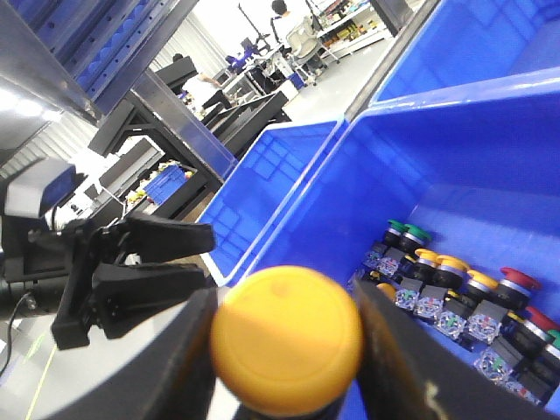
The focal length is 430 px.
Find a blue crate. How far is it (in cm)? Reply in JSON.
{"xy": [261, 190], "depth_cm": 103.8}
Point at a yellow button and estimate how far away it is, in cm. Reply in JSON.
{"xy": [286, 340], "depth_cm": 9.9}
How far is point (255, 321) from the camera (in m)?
0.102
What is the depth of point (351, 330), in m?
0.101
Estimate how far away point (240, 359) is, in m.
0.095
